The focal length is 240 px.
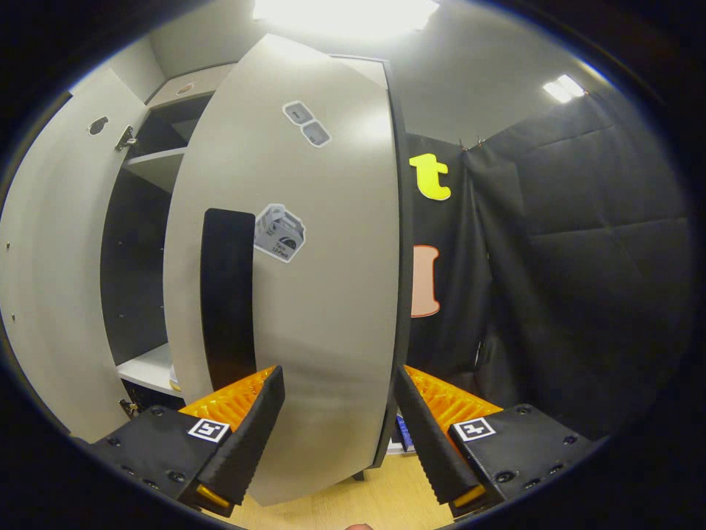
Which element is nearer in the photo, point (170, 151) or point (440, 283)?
point (170, 151)

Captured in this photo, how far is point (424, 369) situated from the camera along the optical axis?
0.874 metres

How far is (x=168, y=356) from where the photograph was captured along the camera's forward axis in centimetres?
35.4

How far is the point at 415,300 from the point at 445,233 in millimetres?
350

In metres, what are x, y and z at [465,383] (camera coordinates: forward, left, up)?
(0.850, -0.520, -0.601)

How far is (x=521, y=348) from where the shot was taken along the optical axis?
2.248 ft

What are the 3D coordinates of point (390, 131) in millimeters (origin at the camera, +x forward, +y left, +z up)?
(295, -58, 227)

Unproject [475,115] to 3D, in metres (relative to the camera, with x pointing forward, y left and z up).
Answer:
(0.934, -0.716, 0.972)

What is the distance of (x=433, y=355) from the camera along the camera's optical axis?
0.884m

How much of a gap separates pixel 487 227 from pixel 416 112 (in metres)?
0.821

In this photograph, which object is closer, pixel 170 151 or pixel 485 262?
pixel 170 151

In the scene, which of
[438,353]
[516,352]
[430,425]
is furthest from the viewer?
[438,353]

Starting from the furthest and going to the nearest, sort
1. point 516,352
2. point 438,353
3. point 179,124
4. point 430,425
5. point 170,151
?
point 438,353, point 516,352, point 179,124, point 170,151, point 430,425

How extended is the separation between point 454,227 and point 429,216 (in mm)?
135

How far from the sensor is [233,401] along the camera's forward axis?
89 millimetres

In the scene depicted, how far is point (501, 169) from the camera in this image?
796 millimetres

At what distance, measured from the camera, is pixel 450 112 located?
40.24 inches

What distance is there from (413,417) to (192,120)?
0.664 m

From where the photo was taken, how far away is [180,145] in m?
0.396

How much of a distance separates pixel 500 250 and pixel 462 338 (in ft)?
1.483

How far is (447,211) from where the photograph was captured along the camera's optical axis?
961mm

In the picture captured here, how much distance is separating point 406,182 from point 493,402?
1032 mm
